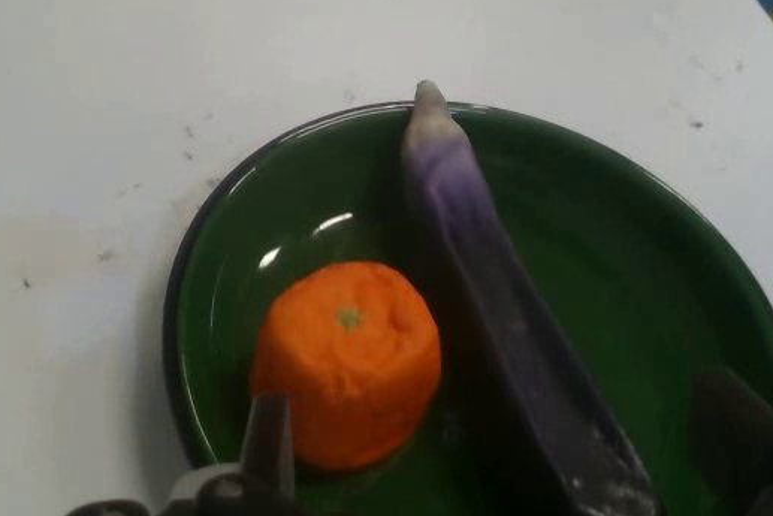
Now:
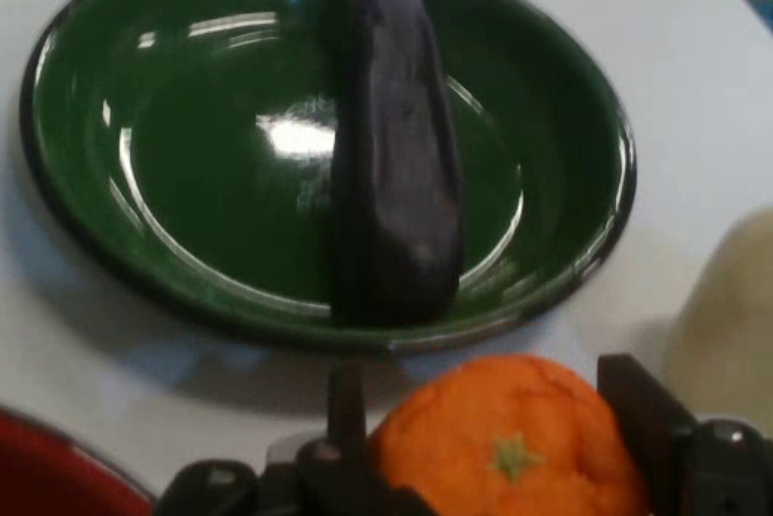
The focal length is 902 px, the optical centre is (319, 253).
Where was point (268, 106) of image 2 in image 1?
hidden
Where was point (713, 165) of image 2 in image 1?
out of view
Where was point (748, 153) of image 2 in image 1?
out of view
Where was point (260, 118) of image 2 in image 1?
hidden
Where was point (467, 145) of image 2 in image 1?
[607, 348]
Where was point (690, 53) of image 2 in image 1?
out of view
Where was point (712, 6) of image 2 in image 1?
out of view
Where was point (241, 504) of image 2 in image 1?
on the gripper
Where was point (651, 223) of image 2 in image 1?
out of view
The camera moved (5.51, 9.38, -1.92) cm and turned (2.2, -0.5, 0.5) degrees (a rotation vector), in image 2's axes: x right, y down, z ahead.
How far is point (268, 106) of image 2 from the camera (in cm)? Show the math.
In image 1: hidden, so can't triangulate
Depth ≈ 36.7 cm
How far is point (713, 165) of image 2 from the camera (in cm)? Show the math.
In image 1: out of view, so can't triangulate
Depth ≈ 38.8 cm
